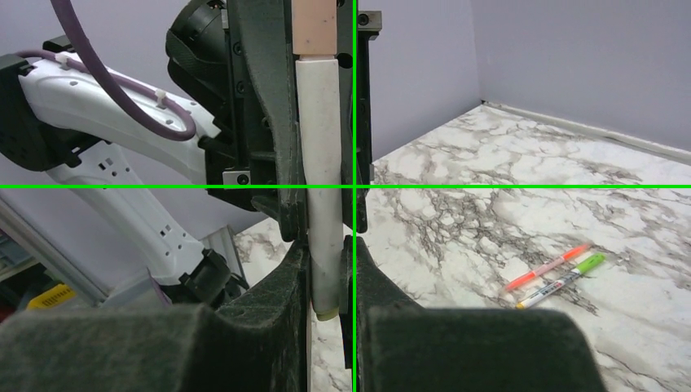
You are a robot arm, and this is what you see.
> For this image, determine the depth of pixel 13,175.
61.0 centimetres
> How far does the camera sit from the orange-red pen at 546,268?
47.9 centimetres
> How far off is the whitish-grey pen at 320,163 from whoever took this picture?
11.4 centimetres
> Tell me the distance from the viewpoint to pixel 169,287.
47.5 centimetres
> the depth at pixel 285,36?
14.5 centimetres
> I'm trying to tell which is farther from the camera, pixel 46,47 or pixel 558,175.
Pixel 558,175
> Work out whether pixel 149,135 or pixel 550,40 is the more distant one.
Pixel 550,40
